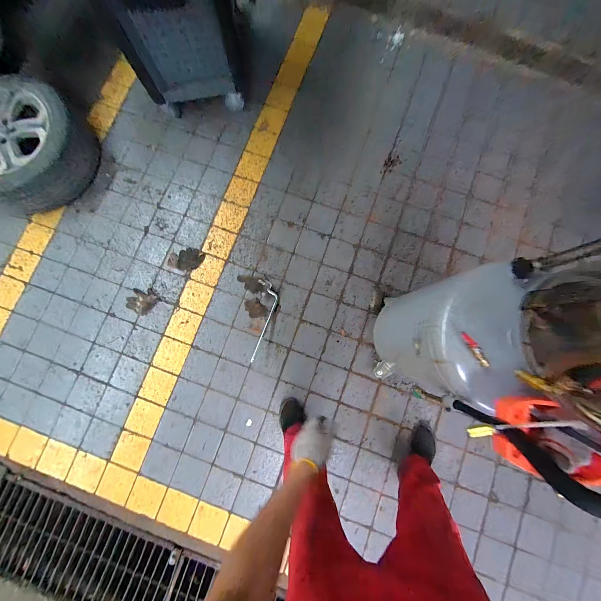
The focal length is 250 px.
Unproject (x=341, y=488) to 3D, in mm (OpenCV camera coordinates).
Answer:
(188, 870, 1171)

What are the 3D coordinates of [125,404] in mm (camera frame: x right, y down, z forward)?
(-864, 516, 1252)

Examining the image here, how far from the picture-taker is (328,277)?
4.291 ft

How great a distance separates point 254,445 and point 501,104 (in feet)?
7.117

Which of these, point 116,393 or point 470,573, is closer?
point 470,573

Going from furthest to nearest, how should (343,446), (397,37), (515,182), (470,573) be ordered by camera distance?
(397,37), (515,182), (343,446), (470,573)

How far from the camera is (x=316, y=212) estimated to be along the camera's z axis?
132.8 cm

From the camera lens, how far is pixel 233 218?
4.479 feet

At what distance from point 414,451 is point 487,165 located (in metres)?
1.483

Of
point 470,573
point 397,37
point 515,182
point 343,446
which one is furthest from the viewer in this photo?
point 397,37

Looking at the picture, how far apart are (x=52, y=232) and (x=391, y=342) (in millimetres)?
1902

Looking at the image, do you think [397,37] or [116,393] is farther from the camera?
[397,37]

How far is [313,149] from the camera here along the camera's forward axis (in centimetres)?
139.5

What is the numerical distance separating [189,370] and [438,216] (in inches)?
59.28

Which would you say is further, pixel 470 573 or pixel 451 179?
pixel 451 179

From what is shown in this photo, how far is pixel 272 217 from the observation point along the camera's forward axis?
135.5cm

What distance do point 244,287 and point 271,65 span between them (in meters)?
1.618

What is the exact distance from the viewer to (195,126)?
145.3 centimetres

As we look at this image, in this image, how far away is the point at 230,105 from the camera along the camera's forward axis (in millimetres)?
1379

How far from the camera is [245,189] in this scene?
4.526 ft

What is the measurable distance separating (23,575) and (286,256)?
6.333 feet

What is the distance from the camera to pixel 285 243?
1.335 meters

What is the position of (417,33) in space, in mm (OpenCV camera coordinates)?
(728, -1656, 1571)
